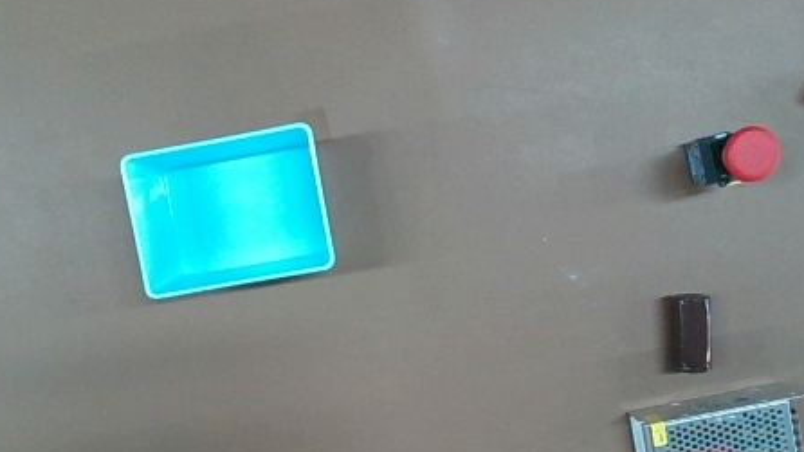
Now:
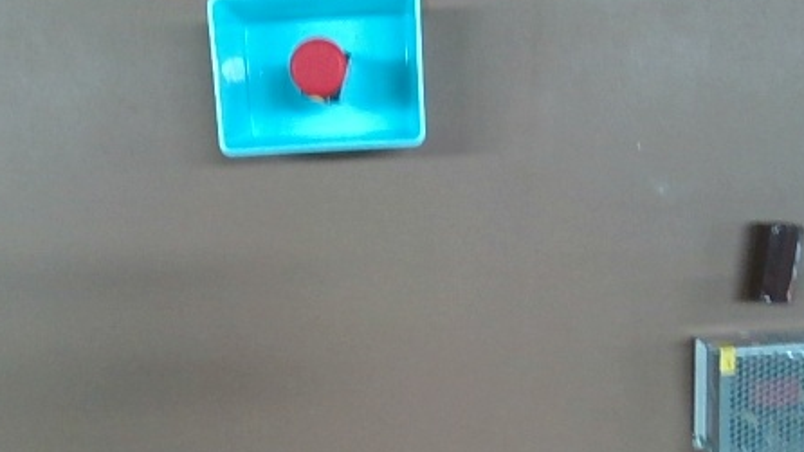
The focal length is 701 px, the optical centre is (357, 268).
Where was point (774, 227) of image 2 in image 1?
[681, 299]
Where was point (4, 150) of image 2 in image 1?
out of view
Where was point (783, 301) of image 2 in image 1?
[704, 368]
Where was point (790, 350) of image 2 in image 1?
[717, 414]
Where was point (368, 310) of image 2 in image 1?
[312, 424]
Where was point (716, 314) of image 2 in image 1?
[645, 388]
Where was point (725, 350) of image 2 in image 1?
[654, 422]
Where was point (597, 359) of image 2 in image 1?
[539, 445]
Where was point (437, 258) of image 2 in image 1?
[371, 367]
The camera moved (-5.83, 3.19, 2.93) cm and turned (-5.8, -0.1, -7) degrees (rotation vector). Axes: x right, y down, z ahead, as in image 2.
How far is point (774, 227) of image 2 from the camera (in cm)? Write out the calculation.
Same point in image 1: (681, 299)
Lens distortion: small
With the camera's turn undone = (681, 299) rotated by (5.8, 0.1, 7) degrees = (680, 267)
Disparity in x = 680 - 774 = -94 px
Pixels from centre = 680 - 357 = 323 px
Depth = (focal length × move right - pixels from centre × move ahead) / disparity = (701 × (-5.83) - 323 × 2.93) / (-94) = (-4086.83 - 946.39) / (-94) = -5033.22 / (-94) = 53.5 cm
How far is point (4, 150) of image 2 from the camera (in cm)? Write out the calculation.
Same point in image 1: out of view, so can't triangulate
Estimated depth ≈ 56.9 cm
